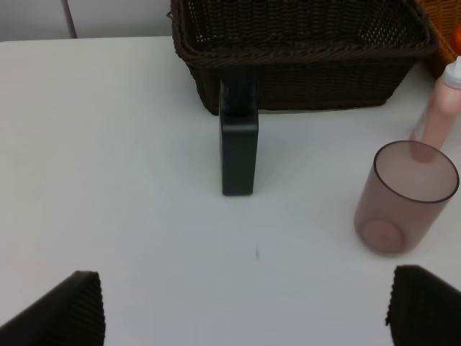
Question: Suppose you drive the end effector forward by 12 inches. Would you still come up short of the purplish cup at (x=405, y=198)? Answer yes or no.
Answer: No

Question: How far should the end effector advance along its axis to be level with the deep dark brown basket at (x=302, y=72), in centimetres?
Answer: 38.9 centimetres

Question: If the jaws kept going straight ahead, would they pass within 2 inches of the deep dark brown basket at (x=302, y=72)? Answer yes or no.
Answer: No

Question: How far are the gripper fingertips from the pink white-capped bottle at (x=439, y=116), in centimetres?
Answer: 39.7 centimetres

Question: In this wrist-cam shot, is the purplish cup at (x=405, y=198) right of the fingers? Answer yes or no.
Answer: Yes

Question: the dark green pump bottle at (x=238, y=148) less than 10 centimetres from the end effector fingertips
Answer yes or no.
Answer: No

